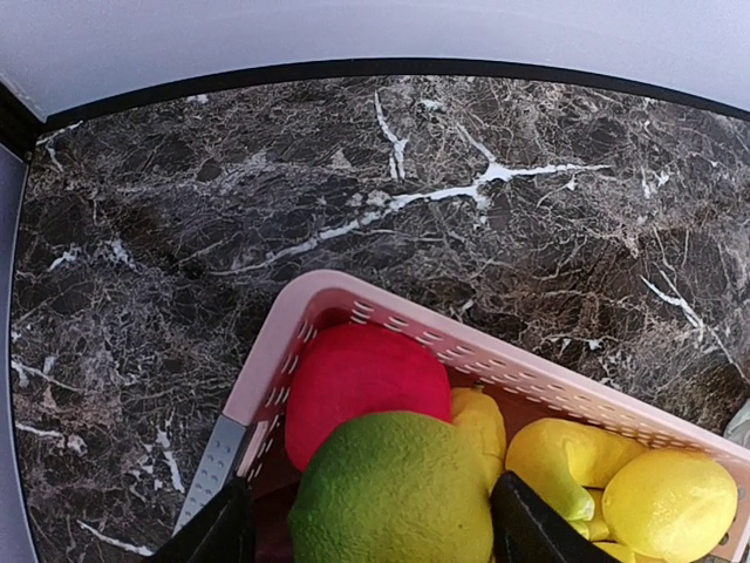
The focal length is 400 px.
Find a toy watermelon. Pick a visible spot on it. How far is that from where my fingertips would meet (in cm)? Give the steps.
Where the fingertips would meet: pixel (374, 496), depth: about 9.2 cm
Toy watermelon: pixel (358, 370), depth: about 15.0 cm
Forward = object depth - fingertip depth = 15.0 - 9.2 = 5.8 cm
Right of the fingertips: about -0.5 cm
Down from the fingertips: about -2.1 cm
Straight-line distance = sqrt(forward^2 + right^2 + down^2) = sqrt(5.8^2 + (-0.5)^2 + (-2.1)^2) = 6.2 cm
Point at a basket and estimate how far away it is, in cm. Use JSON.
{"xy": [249, 442], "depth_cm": 13.9}
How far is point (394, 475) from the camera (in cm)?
8.5
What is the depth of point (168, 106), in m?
0.252
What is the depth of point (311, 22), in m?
0.240
